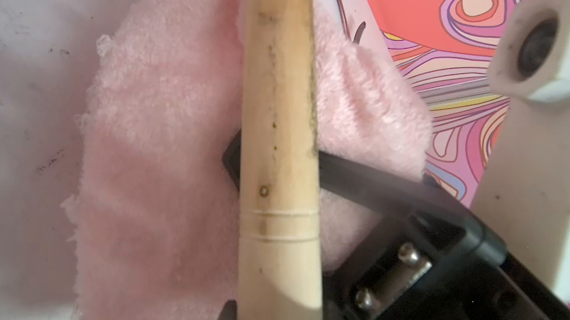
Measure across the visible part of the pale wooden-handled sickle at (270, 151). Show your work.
True span ≈ 2.1 cm
Edge pixels: (241, 151), (316, 151)
Apparent span = 316 − 241 = 75 px
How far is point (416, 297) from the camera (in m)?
0.09
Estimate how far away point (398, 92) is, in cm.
10.7
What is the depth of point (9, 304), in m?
0.11
